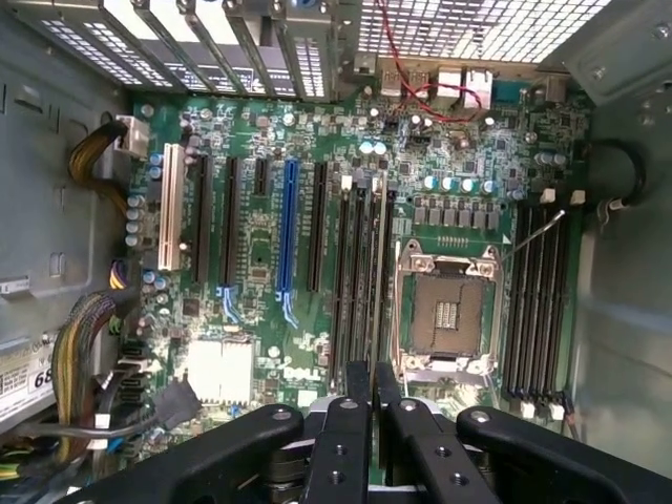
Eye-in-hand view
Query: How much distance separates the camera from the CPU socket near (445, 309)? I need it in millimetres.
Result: 292
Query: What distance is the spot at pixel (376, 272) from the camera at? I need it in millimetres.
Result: 289
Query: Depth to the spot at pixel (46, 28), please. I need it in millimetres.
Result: 199
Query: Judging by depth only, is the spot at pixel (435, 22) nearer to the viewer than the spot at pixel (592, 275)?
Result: yes
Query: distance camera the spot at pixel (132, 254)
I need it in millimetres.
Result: 289
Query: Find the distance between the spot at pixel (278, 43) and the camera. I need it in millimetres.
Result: 204
